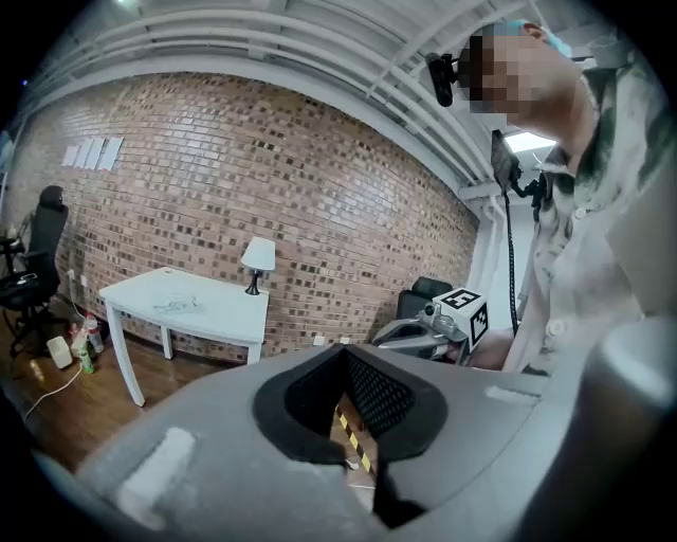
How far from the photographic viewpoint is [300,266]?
1.146 metres

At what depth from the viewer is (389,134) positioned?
3.958 feet

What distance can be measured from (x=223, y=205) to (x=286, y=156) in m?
0.548

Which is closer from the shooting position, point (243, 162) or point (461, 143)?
point (243, 162)

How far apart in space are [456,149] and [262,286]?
2.111m

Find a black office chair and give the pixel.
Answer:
(30,265)

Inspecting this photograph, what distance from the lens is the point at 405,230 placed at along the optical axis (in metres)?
1.452

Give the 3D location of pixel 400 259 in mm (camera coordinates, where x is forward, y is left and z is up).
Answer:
(1486, -589, 78)

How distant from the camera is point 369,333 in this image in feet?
4.931

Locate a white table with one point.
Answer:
[217, 317]

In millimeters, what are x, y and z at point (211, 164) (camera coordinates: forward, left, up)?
(785, 858, 693)

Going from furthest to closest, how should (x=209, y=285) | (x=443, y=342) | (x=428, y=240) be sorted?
(x=428, y=240) > (x=209, y=285) > (x=443, y=342)

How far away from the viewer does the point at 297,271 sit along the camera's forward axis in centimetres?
114.4

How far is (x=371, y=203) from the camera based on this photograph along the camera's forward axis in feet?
4.173

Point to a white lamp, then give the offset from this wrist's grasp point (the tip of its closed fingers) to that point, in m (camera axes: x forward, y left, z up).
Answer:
(258, 258), offset (0.762, 0.478, 0.107)

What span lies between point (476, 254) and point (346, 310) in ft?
7.340

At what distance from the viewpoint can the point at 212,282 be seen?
0.879 meters

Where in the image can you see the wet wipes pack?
[177, 303]

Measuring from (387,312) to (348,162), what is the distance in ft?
4.653

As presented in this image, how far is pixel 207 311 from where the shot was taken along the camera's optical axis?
1.859ft

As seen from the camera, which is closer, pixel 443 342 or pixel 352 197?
pixel 443 342
